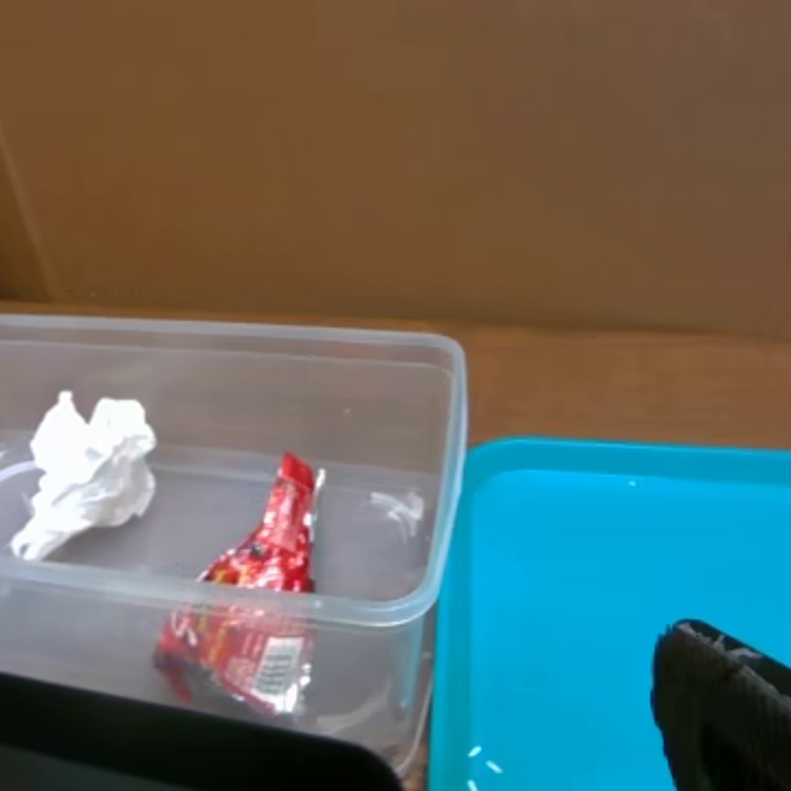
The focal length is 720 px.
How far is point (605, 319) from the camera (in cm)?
57.8
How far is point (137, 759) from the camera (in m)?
0.29
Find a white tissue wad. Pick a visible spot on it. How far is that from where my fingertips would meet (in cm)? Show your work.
Where the fingertips would meet: at (311, 651), depth ≈ 9.5 cm
White tissue wad: at (88, 451), depth ≈ 35.5 cm
Ahead = object depth − fingertip depth = 35.5 − 9.5 = 26.0 cm
Right of the fingertips ≈ -11.3 cm
Down from the fingertips ≈ -0.7 cm
Distance = √(ahead² + right² + down²) = √(26.0² + (-11.3)² + (-0.7)²) = 28.4 cm
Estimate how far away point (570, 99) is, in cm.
49.3
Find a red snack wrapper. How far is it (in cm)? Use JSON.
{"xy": [236, 649], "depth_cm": 26.9}
